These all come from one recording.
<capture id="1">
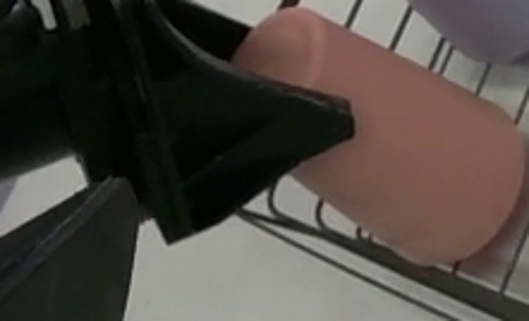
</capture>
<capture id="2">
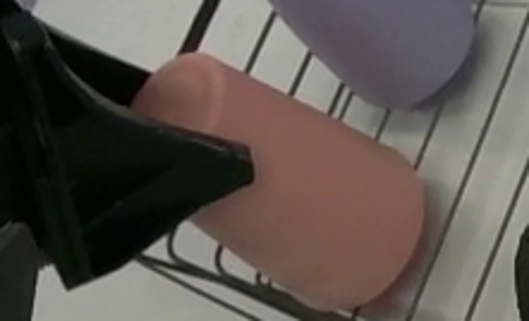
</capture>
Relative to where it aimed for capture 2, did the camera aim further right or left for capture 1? left
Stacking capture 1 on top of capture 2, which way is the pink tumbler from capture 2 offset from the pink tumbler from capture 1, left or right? left
